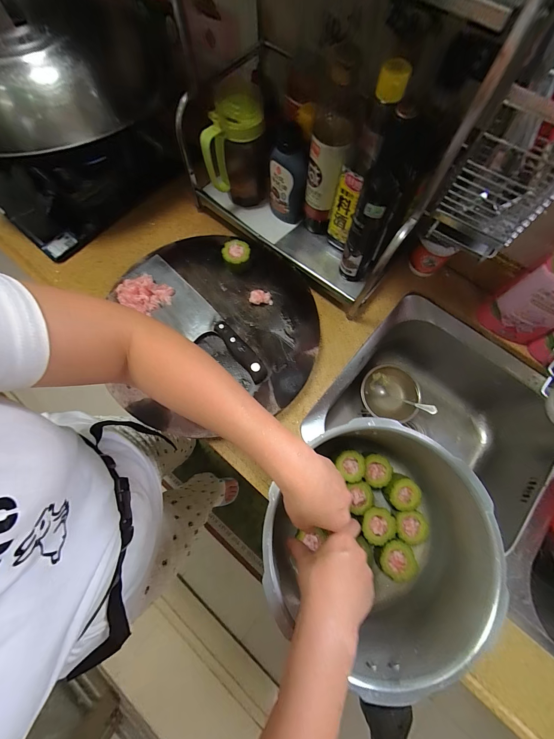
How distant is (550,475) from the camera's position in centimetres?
46.2

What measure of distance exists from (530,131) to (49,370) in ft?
1.543

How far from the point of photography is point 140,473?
38.2cm

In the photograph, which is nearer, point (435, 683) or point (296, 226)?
point (435, 683)

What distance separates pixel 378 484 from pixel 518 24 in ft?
1.454

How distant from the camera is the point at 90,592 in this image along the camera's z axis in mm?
230

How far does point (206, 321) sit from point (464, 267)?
1.603 ft

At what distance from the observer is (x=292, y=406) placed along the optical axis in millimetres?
464

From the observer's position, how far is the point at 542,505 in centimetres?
45.8

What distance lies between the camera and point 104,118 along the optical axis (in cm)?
49.0

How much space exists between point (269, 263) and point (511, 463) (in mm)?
585

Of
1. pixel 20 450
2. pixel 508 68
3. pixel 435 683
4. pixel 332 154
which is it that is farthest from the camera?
pixel 332 154

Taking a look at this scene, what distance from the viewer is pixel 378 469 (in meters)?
0.391

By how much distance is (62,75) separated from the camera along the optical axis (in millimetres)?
428

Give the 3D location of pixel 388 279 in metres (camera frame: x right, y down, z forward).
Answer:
(0.211, -0.170, 0.527)

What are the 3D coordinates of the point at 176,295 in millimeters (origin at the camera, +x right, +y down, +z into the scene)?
(-170, -127, 474)

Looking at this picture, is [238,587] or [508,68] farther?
[238,587]

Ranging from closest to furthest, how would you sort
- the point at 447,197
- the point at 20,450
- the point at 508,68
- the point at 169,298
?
the point at 20,450 → the point at 508,68 → the point at 447,197 → the point at 169,298

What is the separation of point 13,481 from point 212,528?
3.505 feet

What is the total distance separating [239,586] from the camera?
100.6cm

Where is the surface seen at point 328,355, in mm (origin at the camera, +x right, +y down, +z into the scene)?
(90, -25, 490)

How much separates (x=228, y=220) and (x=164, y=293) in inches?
8.57
